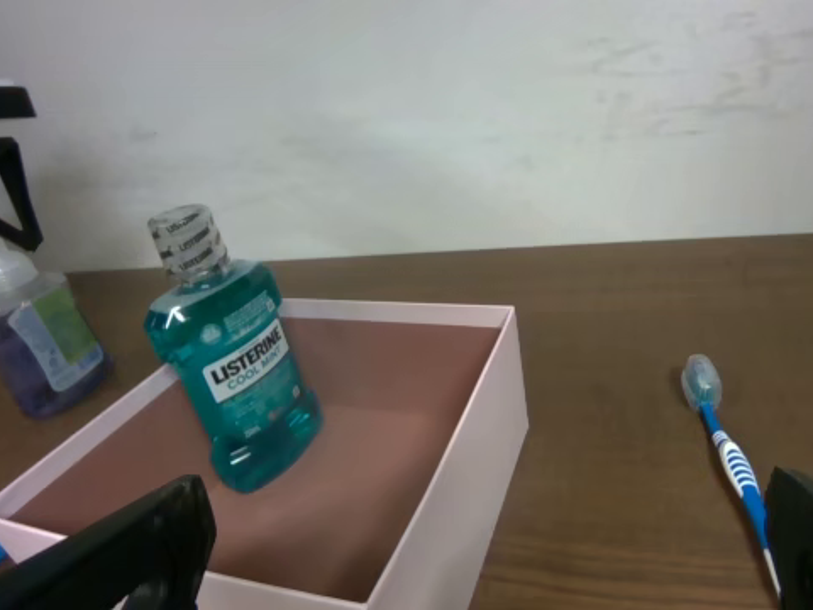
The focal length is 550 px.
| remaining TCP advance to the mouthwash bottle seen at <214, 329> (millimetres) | 192 |
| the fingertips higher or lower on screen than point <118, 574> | higher |
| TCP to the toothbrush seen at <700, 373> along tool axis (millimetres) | 236 |
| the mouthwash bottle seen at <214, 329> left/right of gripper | left |
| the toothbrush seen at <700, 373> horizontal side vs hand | right |
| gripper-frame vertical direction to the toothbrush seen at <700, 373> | down |
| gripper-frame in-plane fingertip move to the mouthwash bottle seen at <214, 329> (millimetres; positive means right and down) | (-143, 66) |
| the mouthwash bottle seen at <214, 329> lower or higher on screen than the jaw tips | higher |
